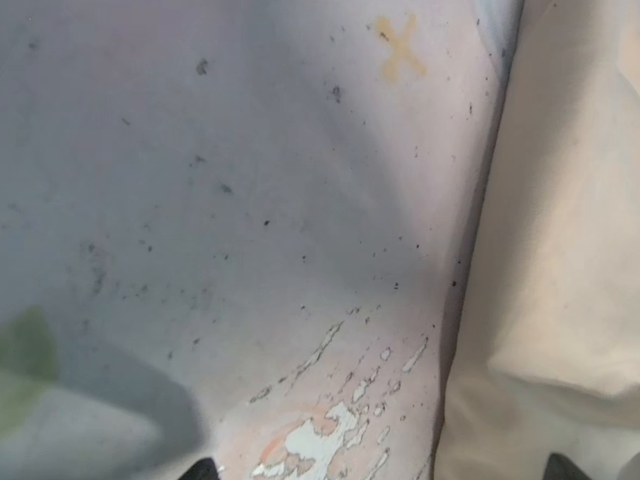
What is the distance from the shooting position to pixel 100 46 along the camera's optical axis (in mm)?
90

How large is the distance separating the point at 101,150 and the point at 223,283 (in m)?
0.04

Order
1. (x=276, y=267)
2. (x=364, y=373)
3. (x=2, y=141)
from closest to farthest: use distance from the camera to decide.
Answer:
1. (x=2, y=141)
2. (x=276, y=267)
3. (x=364, y=373)

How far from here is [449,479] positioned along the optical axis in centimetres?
14.6

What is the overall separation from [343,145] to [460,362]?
9.4 cm

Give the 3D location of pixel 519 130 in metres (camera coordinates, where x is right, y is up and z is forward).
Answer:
(0.078, 0.040, 0.135)

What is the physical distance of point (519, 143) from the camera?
13.4cm

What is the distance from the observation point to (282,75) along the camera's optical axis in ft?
0.35

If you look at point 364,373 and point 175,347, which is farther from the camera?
point 364,373

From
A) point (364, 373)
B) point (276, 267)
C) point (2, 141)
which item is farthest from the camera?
point (364, 373)

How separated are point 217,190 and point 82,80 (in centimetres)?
3.4

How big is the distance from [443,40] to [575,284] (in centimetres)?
10.2

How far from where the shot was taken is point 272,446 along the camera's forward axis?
0.395 ft

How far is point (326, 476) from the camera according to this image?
0.13 m

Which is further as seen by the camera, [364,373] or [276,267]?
[364,373]

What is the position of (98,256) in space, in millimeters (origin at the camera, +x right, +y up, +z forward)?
(-50, -4, 94)

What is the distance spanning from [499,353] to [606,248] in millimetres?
63

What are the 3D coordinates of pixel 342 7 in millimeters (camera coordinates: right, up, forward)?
(8, 65, 114)

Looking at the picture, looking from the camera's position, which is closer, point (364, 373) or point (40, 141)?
point (40, 141)

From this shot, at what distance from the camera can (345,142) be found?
12.0 cm

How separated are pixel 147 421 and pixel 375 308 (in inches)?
2.93

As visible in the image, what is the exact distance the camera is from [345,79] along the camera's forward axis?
0.384 ft

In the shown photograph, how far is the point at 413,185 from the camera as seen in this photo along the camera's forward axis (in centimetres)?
13.5
